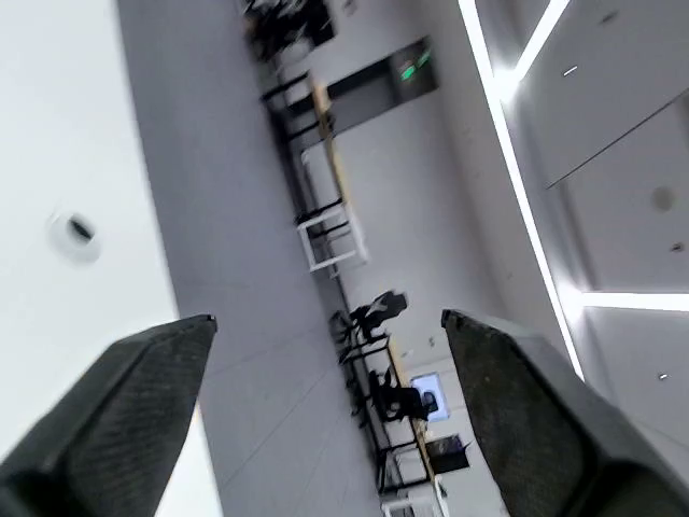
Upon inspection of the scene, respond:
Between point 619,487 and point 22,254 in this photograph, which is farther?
point 22,254

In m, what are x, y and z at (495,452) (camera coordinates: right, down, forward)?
(0.036, 0.037, 0.074)

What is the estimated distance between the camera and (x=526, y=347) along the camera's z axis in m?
0.067

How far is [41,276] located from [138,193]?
0.188 metres

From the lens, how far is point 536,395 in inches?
2.38

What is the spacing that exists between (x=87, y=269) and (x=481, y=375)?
16.09 inches

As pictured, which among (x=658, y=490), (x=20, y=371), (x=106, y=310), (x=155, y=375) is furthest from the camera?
(x=106, y=310)

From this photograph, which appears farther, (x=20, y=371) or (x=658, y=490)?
(x=20, y=371)

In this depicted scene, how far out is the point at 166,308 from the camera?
0.439m

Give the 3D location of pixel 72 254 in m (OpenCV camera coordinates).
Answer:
(-0.276, -0.035, 0.340)

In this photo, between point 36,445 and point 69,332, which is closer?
point 36,445

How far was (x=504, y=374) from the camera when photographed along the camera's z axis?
7.0 centimetres

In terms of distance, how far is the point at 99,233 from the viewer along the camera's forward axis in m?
0.378

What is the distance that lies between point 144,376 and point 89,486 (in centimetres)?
2.1

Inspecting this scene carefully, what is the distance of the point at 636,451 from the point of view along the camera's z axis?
0.154 feet

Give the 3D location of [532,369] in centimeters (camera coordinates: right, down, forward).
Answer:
(3.7, 1.6, 6.2)

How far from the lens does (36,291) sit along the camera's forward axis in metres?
0.295

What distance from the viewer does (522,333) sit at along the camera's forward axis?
0.073 meters

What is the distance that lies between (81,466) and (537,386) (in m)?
0.077

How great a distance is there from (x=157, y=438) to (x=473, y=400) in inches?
2.96

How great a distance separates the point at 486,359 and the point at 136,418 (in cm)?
7.6

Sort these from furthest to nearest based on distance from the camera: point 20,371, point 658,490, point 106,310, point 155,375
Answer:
point 106,310
point 20,371
point 155,375
point 658,490

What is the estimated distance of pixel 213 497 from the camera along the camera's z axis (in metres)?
0.408
